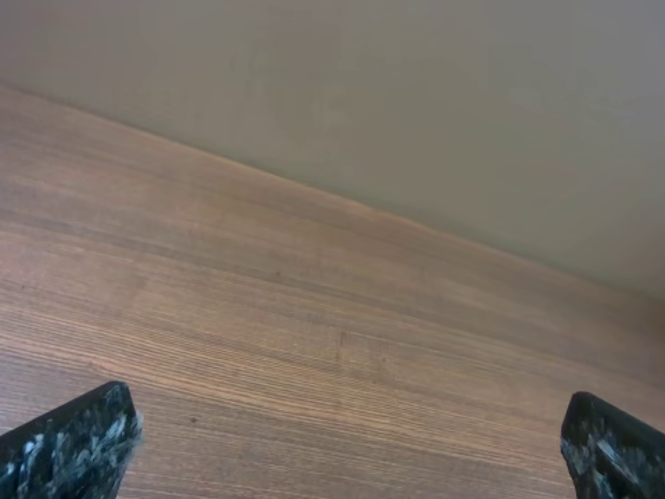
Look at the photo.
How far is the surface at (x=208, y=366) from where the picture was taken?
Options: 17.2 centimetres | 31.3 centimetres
31.3 centimetres
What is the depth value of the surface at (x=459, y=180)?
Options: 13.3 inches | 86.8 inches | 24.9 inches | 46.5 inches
24.9 inches
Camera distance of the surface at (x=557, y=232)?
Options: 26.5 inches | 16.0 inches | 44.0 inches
26.5 inches
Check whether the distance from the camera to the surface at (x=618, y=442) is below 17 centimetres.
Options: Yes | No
Yes
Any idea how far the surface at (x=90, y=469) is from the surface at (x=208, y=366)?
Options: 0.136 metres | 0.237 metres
0.237 metres
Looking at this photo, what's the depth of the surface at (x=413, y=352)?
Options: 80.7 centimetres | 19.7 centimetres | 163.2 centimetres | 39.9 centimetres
39.9 centimetres
